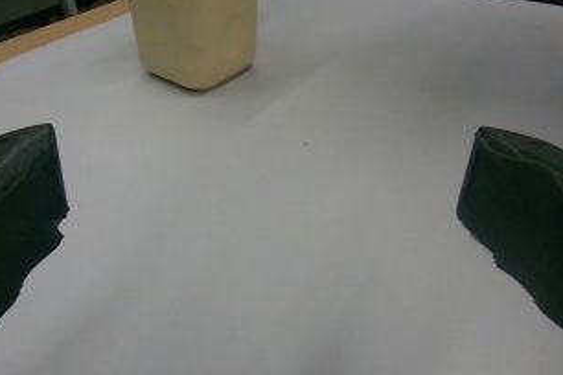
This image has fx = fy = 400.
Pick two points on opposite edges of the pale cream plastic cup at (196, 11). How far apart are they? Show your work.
Actual size ≈ 9.7 cm
Endpoints: (131, 11), (256, 11)
Size in the image = 256 − 131 = 125 px
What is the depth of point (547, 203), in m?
0.068
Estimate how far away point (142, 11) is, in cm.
30.2
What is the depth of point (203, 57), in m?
0.302
